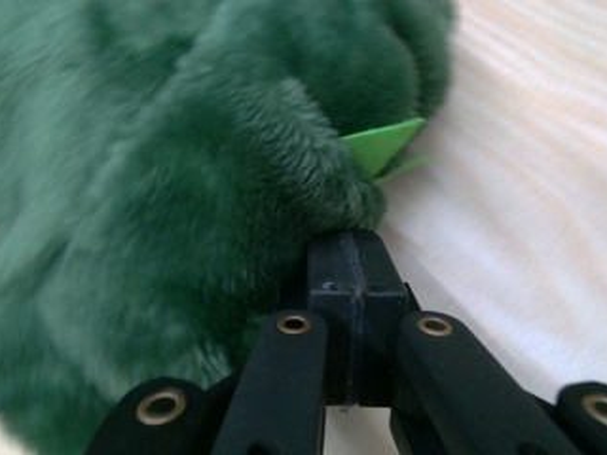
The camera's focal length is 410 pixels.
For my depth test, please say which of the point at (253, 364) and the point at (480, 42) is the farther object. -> The point at (480, 42)
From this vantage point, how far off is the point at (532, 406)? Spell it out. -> Five centimetres
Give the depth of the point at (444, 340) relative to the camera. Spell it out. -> Seven centimetres
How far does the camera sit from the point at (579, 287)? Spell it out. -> Eleven centimetres
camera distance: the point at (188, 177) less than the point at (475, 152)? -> Yes
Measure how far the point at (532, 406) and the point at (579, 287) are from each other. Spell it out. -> Seven centimetres
